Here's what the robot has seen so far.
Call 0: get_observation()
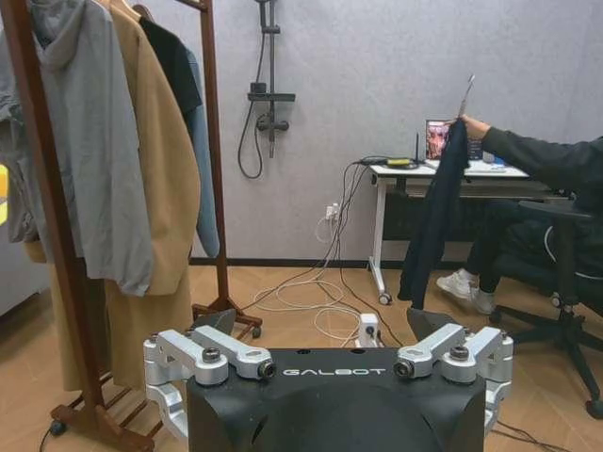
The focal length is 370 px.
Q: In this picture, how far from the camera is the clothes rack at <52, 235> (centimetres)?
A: 93
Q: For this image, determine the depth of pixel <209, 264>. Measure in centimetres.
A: 255
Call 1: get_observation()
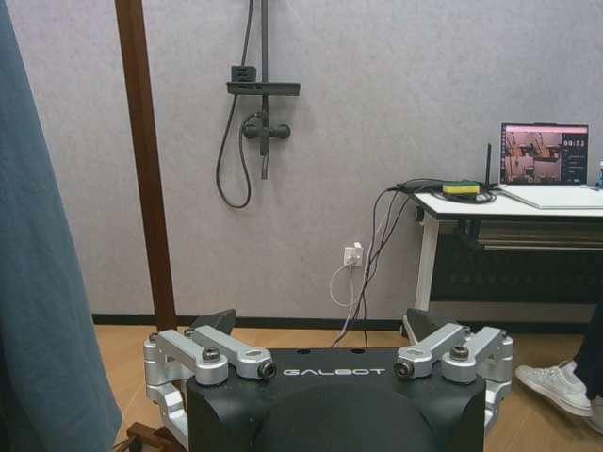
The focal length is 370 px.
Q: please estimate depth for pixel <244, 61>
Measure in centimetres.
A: 147
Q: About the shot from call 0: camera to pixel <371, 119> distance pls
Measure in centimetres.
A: 228
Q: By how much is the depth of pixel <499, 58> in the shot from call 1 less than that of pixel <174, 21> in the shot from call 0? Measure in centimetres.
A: 66
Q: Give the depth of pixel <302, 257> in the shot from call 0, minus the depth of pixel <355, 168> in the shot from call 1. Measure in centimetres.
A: 96
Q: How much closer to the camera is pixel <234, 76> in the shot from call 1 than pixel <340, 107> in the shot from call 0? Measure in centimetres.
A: 88
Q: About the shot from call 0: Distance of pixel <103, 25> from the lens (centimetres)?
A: 77
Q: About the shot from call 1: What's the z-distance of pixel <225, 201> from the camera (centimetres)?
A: 165
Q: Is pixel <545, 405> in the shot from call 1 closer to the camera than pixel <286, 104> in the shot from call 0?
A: Yes
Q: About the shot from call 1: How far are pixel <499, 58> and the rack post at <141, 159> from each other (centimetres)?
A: 141
